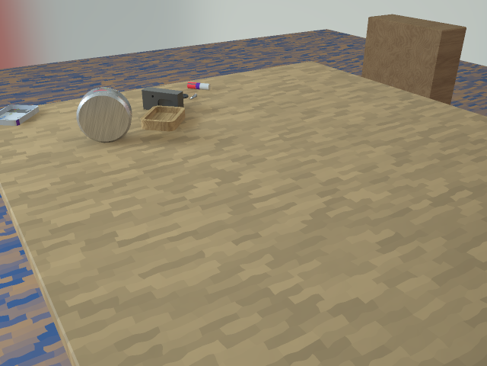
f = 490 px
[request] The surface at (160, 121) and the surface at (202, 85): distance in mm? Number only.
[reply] 246
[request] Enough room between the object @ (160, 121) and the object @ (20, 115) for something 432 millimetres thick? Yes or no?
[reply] No
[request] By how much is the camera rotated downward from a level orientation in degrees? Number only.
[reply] 28
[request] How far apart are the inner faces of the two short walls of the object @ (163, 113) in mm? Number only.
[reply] 68
